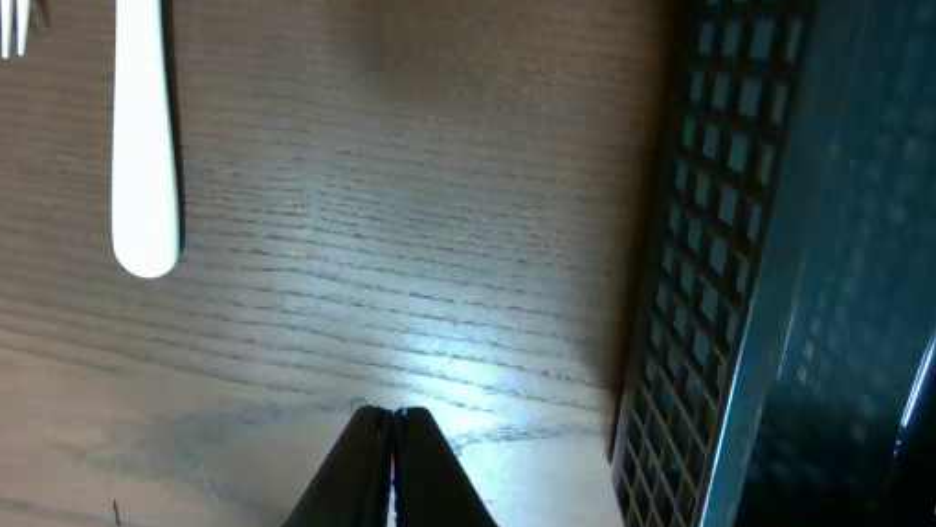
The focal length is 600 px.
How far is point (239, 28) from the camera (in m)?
0.181
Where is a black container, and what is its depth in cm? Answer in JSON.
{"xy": [793, 421], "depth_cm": 21.0}
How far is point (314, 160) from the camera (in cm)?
19.3
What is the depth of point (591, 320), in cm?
20.6
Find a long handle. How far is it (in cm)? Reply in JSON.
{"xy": [145, 201], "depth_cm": 19.3}
